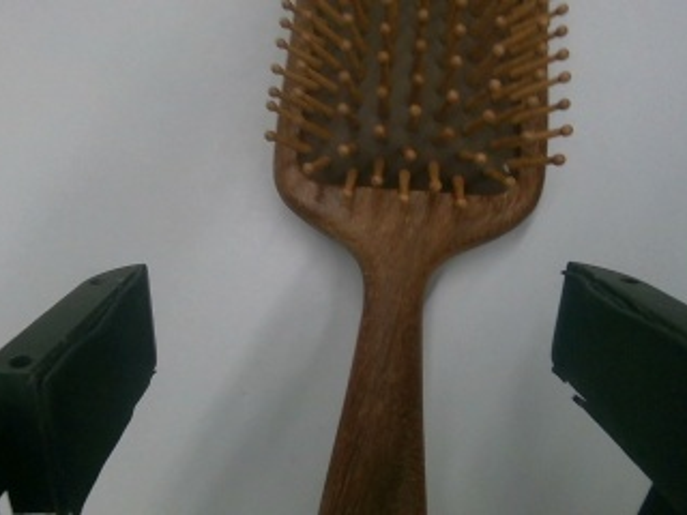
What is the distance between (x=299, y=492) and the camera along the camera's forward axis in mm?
138

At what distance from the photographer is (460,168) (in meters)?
0.136

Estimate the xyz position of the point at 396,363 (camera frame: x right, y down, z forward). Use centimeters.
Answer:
(1.4, 2.9, 12.8)

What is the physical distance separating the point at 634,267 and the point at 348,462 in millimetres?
104

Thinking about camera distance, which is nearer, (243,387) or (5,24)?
(243,387)

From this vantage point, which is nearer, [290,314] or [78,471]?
[78,471]

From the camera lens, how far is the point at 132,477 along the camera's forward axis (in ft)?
0.458

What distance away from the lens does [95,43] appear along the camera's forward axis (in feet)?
0.577

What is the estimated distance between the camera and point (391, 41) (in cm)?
13.7

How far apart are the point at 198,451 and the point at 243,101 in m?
0.120

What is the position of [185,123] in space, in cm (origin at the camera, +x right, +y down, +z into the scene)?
(-5.8, -4.9, 16.6)

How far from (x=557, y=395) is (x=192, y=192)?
0.437ft

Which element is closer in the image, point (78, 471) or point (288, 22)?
point (78, 471)

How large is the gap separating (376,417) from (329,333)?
3.2cm

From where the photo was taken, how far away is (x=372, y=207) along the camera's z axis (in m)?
0.139

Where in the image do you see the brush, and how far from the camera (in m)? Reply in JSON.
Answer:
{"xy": [406, 194], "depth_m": 0.129}

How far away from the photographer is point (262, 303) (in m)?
0.151

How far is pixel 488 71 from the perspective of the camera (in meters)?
0.137
